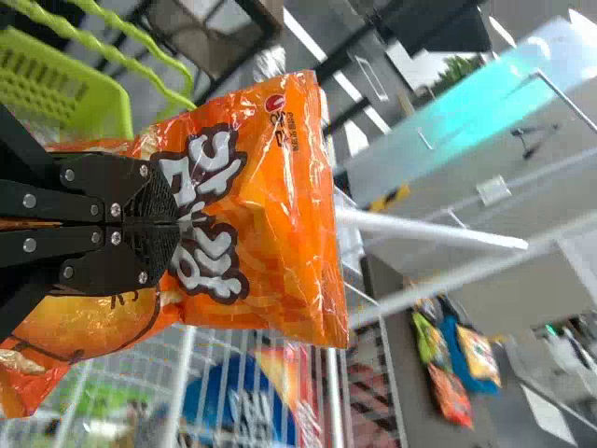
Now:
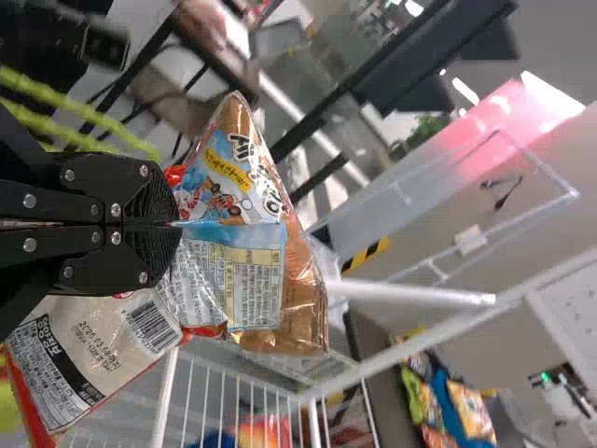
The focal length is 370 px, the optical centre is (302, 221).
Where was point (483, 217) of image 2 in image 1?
[511, 166]
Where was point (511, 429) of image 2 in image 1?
[512, 374]
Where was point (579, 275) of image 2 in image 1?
out of view
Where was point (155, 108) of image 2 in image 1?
[173, 41]
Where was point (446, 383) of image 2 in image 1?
[455, 327]
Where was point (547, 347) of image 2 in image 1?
[559, 300]
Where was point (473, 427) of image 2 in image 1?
[479, 369]
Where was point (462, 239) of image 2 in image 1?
[485, 189]
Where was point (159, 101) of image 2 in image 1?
[178, 33]
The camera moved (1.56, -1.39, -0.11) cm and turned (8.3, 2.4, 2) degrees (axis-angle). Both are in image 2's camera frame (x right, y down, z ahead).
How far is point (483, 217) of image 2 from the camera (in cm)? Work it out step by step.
Same point in image 1: (511, 166)
Lens distortion: small
Without the rotation = (511, 166) rotated by (-8.3, -2.4, -2) degrees = (488, 214)
Parallax in x = 488 - 483 = 5 px, too small to triangulate
Depth: about 172.4 cm
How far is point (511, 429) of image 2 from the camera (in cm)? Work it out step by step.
Same point in image 1: (512, 374)
Lens distortion: small
Without the rotation = (512, 374) rotated by (-8.3, -2.4, -2) degrees = (513, 429)
Parallax in x = 513 - 511 = 2 px, too small to triangulate
Depth: about 463.0 cm
